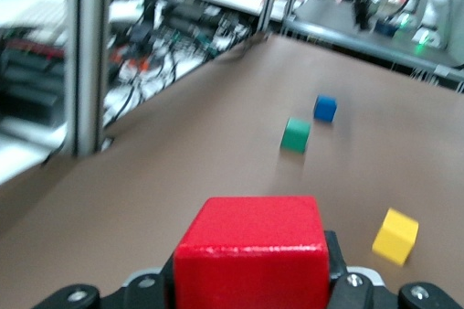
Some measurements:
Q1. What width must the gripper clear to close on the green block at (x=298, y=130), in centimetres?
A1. ~5.1 centimetres

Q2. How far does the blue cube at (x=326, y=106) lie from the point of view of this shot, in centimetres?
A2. ~89.8 centimetres

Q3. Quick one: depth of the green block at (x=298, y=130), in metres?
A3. ~0.725 metres

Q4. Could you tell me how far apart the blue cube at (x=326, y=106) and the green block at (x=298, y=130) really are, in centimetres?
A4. ~19.7 centimetres

